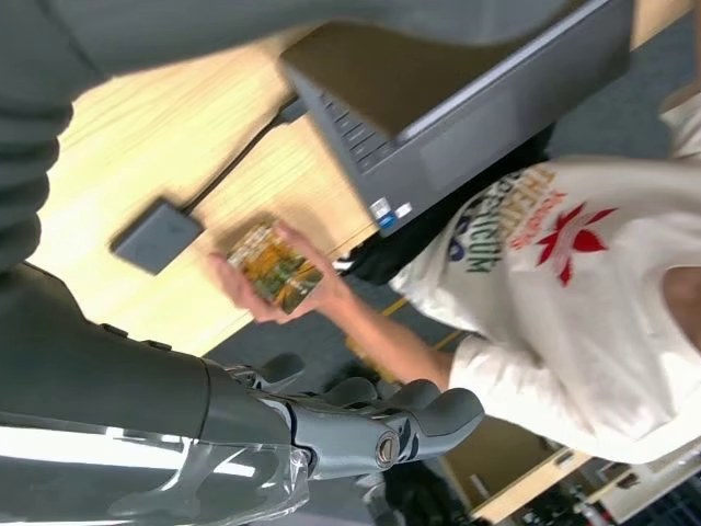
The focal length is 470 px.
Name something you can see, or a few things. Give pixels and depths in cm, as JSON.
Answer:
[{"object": "small dark adapter", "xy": [154, 235], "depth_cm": 43.0}]

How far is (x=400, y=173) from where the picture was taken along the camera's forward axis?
1.680ft

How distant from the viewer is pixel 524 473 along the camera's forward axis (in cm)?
217.7

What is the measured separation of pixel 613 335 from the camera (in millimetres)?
576

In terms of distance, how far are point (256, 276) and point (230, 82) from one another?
18.5 cm

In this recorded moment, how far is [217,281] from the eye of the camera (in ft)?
1.698

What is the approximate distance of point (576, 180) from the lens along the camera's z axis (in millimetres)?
714

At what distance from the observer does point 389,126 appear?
0.590 feet

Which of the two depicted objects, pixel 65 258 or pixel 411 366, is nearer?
pixel 65 258

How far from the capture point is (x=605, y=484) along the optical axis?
3.773 m

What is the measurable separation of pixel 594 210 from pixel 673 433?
305mm

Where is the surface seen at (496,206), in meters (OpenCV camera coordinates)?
(0.248, -0.096, 0.798)

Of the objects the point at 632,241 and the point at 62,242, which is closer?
the point at 62,242

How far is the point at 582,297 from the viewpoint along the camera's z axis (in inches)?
24.22

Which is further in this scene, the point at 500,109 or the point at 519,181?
the point at 519,181

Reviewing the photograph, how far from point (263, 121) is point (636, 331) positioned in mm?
495

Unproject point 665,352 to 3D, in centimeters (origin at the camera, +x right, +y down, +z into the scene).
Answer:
(37.2, 10.5, 54.7)

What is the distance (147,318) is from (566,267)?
1.764 ft
